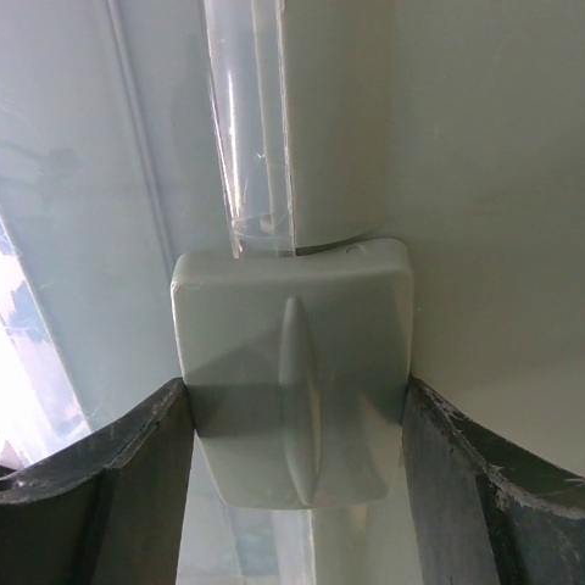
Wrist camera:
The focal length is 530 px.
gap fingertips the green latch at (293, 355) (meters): 0.03
